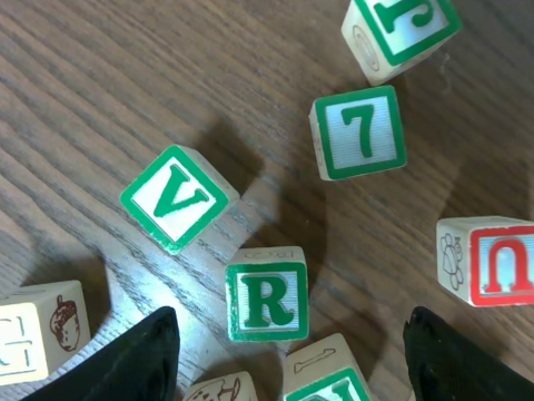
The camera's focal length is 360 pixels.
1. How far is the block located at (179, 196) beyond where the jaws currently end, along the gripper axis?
about 0.048 m
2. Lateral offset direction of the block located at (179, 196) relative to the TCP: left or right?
left
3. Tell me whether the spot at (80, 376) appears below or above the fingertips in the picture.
below
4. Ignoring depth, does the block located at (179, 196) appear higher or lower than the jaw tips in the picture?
higher
